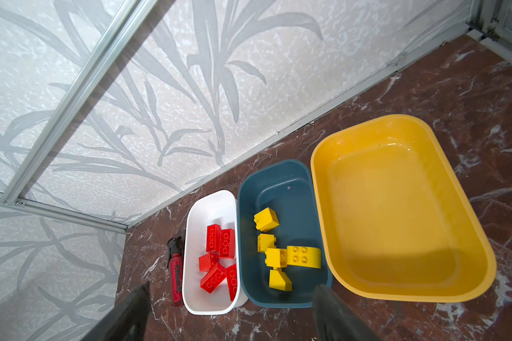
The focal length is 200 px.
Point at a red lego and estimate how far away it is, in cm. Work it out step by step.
Pixel: (215, 276)
Opposite edges: (203, 289), (223, 267)
Span in the image = √((223 - 203)² + (289 - 267)²) = 30 px
Physical span ≈ 6.9 cm
Distance = focal length × physical span / span in the image = 200 × 6.9 / 30 = 46.0 cm
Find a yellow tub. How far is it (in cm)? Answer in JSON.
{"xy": [406, 243], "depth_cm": 29.6}
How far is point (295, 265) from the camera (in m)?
0.37
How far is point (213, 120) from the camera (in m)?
0.52
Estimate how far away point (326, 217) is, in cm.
33.4
